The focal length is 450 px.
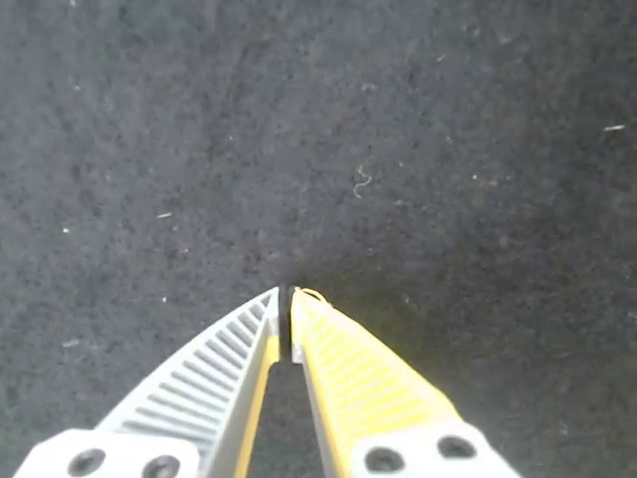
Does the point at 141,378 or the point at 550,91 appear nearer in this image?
the point at 550,91

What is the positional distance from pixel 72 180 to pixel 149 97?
0.03 metres

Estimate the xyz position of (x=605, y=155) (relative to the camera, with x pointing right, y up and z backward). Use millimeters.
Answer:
(74, 19, -113)

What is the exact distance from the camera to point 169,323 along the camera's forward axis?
12.9 cm

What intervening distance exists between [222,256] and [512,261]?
0.08 meters

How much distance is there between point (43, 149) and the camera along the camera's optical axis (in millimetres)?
116

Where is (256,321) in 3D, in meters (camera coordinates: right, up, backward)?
(-0.012, -0.021, -0.109)

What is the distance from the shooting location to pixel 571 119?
110mm

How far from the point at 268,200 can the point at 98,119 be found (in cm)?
4.7

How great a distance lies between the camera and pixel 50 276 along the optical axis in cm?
12.6

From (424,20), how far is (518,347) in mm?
90

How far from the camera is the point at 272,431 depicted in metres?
0.14

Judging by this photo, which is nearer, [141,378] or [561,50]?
[561,50]

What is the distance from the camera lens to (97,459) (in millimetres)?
70

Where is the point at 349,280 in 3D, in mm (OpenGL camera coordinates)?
(12, -13, -124)

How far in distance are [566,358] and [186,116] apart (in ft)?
0.40

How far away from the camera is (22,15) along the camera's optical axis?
107 mm

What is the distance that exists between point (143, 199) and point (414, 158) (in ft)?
0.23

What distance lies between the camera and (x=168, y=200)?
0.390 feet

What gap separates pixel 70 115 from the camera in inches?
4.46
